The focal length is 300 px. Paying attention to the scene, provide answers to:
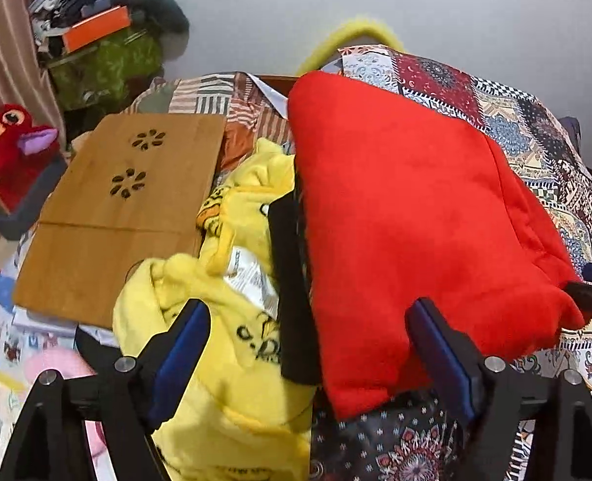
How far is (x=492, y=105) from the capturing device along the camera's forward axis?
0.568 metres

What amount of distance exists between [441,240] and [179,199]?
43.9cm

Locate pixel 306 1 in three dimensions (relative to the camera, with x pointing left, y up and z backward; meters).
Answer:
(-0.033, 1.022, -0.997)

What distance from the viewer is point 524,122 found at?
1.789ft

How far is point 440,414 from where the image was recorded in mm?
256

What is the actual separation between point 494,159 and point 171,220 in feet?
1.457

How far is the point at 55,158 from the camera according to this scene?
2.086 ft

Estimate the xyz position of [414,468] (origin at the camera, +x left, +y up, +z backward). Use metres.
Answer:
(-0.116, -0.234, -0.224)

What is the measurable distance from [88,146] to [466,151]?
0.713 metres

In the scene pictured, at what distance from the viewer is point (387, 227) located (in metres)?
0.145

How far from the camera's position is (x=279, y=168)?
0.449m

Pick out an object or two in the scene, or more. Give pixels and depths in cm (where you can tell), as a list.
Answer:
- wooden board [113,212]: 44.8 cm
- red plush toy [0,151]
- red garment [412,222]
- crumpled yellow garment [231,379]: 25.7 cm
- patchwork bedspread [549,163]: 46.6 cm
- black strip [292,281]: 28.3 cm

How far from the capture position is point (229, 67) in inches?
51.29

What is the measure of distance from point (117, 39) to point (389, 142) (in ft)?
4.157

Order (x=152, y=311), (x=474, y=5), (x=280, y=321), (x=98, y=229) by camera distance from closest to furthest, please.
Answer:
(x=280, y=321), (x=152, y=311), (x=98, y=229), (x=474, y=5)

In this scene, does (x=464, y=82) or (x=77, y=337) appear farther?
(x=464, y=82)

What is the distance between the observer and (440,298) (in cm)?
14.0

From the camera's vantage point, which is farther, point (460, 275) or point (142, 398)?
point (460, 275)
